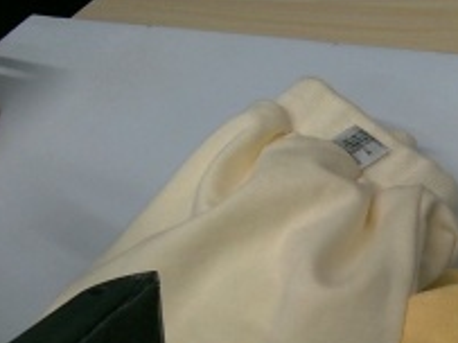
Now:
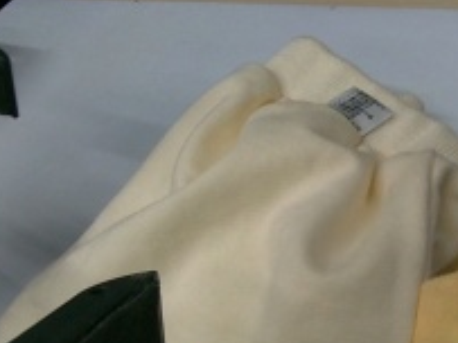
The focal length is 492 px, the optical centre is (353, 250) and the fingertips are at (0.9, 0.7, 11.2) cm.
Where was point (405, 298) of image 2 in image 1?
[395, 309]
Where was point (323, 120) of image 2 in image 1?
[329, 155]
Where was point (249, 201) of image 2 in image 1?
[264, 224]
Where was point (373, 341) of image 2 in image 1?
out of view
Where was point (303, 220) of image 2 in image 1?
[311, 241]
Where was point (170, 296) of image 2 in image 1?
[193, 303]
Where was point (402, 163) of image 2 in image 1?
[396, 195]
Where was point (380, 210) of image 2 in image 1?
[376, 235]
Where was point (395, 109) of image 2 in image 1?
[391, 146]
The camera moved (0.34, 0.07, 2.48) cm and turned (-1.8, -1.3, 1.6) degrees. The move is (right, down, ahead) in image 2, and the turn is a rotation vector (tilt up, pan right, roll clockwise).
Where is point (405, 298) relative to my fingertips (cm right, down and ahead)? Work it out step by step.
In image 1: (395, 309)
Lens distortion: small
Corrected for the turn = (395, 309) rotated by (1.8, 1.3, -1.6) degrees = (408, 292)
Disparity in y = 292 - 298 = -6 px, too small to triangulate
Estimated depth ≈ 11.5 cm
Right of the camera = (x - centre x) × depth / focal length = (405 - 353) × 11.5 / 492 = 1.2 cm
Down from the camera = (y - centre y) × depth / focal length = (298 - 250) × 11.5 / 492 = 1.1 cm
From the fingertips = (right, down, depth) - fingertips = (1.2, 1.1, 11.5) - (0.9, 0.7, 11.2) = (0.3, 0.4, 0.3) cm
Between the fingers? yes
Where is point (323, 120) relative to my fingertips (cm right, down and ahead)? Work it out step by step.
In image 1: (329, 155)
Lens distortion: small
Corrected for the turn = (329, 155) rotated by (1.8, 1.3, -1.6) degrees = (337, 140)
Disparity in y = 140 - 120 = 20 px
Pixels from centre = 140 - 250 = -110 px
Depth = (focal length × move down - pixels from centre × move ahead) / disparity = (492 × 0.07 - (-110) × 2.48) / 20 = (34.44 - (-272.8)) / 20 = 307.24 / 20 = 15.4 cm
Right of the camera = (x - centre x) × depth / focal length = (323 - 353) × 15.4 / 492 = -0.9 cm
Down from the camera = (y - centre y) × depth / focal length = (120 - 250) × 15.4 / 492 = -4.1 cm
From the fingertips = (right, down, depth) - fingertips = (-0.9, -4.1, 15.4) - (0.9, 0.7, 11.2) = (-1.8, -4.8, 4.2) cm
Between the fingers? no
